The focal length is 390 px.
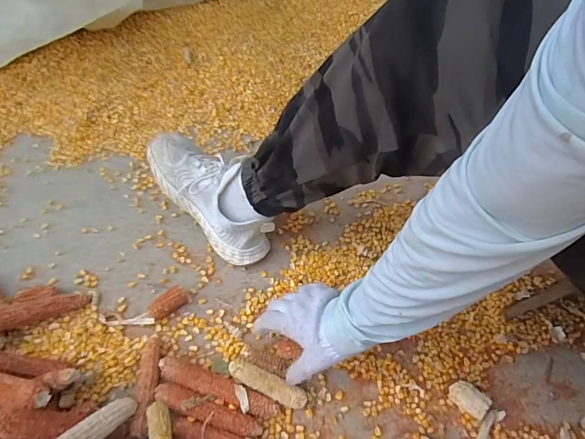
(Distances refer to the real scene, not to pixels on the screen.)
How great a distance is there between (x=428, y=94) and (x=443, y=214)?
13.9 centimetres

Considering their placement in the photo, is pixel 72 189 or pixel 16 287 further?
pixel 72 189

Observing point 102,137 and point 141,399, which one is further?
point 102,137

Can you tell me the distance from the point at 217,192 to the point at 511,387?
0.537m

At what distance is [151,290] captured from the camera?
0.632 m

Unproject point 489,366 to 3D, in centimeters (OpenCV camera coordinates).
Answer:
(30.4, 22.6, 59.5)

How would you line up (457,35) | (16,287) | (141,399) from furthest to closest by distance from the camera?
1. (16,287)
2. (141,399)
3. (457,35)

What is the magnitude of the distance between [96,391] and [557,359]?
689 millimetres

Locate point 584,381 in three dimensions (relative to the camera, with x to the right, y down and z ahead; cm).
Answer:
(45.2, 25.0, 59.3)

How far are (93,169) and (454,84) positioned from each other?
2.167ft

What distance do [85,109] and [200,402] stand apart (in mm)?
615

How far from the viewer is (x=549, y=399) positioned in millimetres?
579

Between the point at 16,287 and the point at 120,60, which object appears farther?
the point at 120,60

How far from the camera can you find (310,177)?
1.663 feet

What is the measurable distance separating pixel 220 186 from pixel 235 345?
9.49 inches

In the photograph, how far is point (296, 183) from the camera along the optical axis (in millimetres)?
527

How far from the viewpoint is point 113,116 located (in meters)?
0.807

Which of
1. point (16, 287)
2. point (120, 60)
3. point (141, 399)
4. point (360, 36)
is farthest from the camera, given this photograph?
point (120, 60)

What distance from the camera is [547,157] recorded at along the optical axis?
0.238m

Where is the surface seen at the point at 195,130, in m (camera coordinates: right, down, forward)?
(-0.202, -0.186, 0.822)

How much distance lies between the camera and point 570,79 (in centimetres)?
21.7

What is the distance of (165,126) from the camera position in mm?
818

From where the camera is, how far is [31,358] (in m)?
0.554
